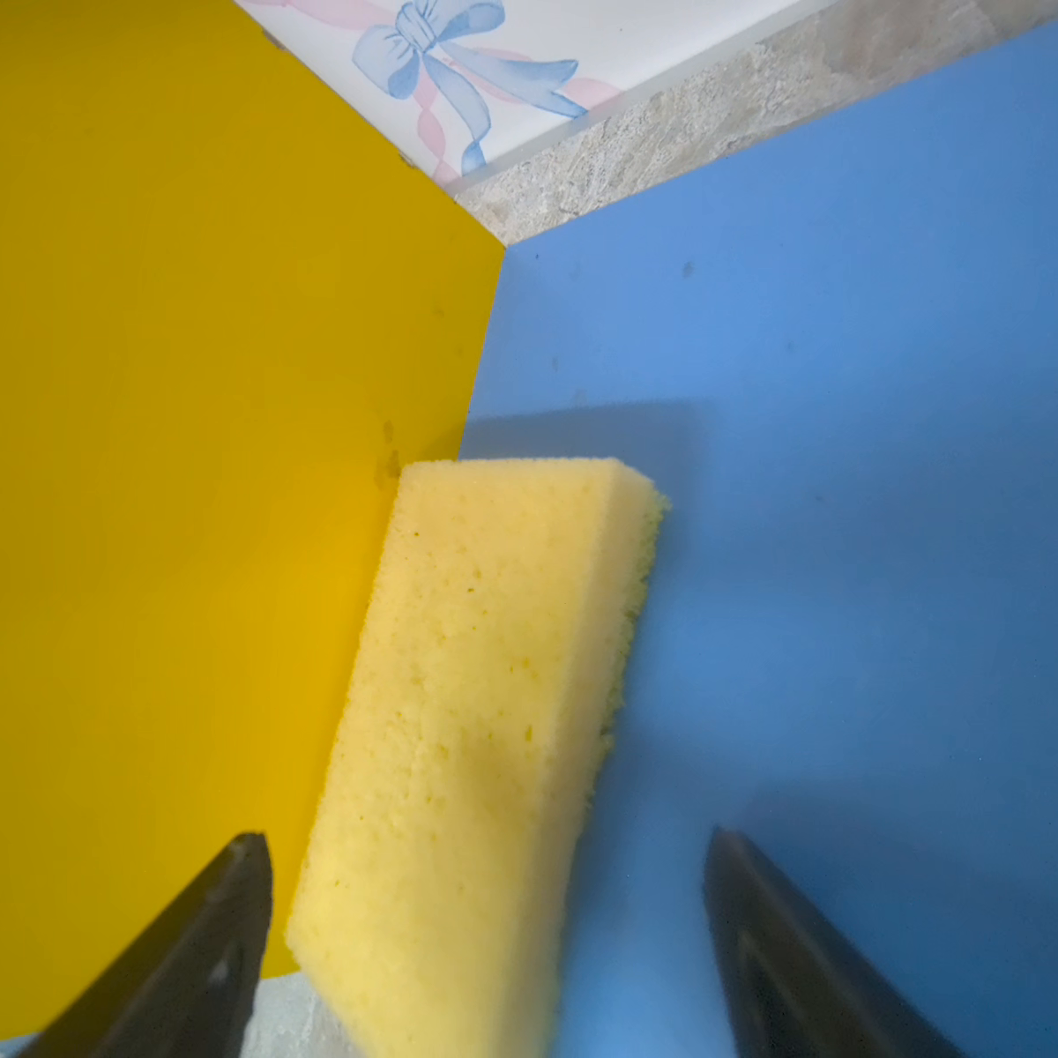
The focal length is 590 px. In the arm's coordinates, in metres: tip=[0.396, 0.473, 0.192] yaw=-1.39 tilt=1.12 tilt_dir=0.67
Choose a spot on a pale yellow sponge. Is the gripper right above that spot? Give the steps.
Pale yellow sponge: pixel (423, 935)
Going straight down, the gripper lands at: (518, 865)
Error right in the image ≈ -0.026 m
Error up in the image ≈ -0.012 m
Image right, in the arm's axes = (cos(yaw), sin(yaw)) = (cos(-1.39), sin(-1.39)) = (0.180, -0.984)
Image up, in the arm's axes = (-sin(yaw), cos(yaw)) = (0.984, 0.180)
Move = error right · image right + error up · image up = -0.026 · (0.180, -0.984) + (-0.012) · (0.984, 0.180) = (-0.016, 0.023) m
Goal = tip + move = (0.396, 0.473) + (-0.016, 0.023) = (0.380, 0.496) m
Distance to move = √((-0.016)² + 0.023²) = 0.028 m
Lined up (within 0.02 m)? 0.028 ≥ 0.02, so no
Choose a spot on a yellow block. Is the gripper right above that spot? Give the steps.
Yellow block: pixel (88, 306)
Going straight down, the gripper lands at: (518, 865)
Error right in the image ≈ -0.038 m
Error up in the image ≈ 0.090 m
Image right, in the arm's axes = (cos(yaw), sin(yaw)) = (cos(-1.39), sin(-1.39)) = (0.180, -0.984)
Image up, in the arm's axes = (-sin(yaw), cos(yaw)) = (0.984, 0.180)
Move = error right · image right + error up · image up = -0.038 · (0.180, -0.984) + 0.090 · (0.984, 0.180) = (0.082, 0.054) m
Goal = tip + move = (0.396, 0.473) + (0.082, 0.054) = (0.478, 0.527) m
Distance to move = √(0.082² + 0.054²) = 0.098 m
Lined up (within 0.02 m)? 0.098 ≥ 0.02, so no
